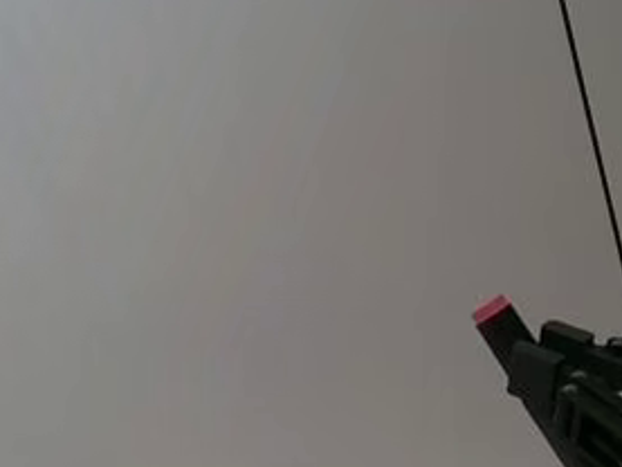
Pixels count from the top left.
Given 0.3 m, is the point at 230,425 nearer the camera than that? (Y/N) N
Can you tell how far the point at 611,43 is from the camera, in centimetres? 57.1
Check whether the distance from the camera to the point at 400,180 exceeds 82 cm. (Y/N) N
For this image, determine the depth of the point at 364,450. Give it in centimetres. 53.4
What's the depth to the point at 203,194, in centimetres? 48.6
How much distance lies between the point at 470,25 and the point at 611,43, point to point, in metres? 0.106
